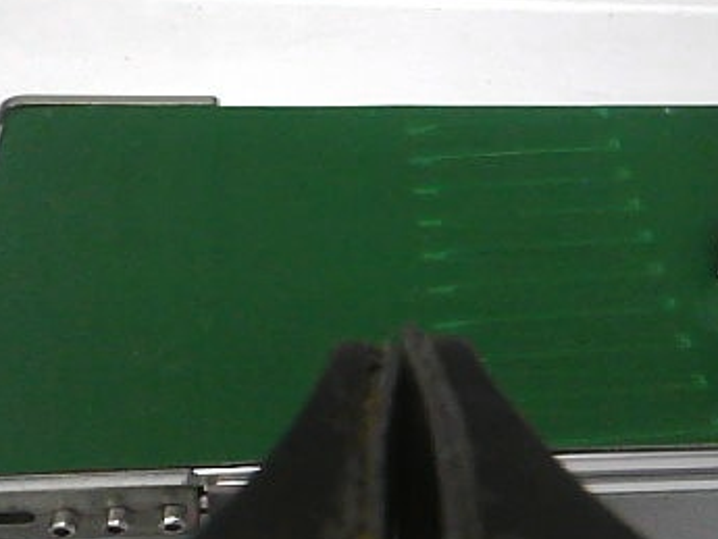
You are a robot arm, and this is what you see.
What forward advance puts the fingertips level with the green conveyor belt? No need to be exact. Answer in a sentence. The green conveyor belt lies ahead of the gripper tips, along the gripper axis, by 20 cm.
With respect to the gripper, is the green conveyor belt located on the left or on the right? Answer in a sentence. The green conveyor belt is positioned to the gripper's left.
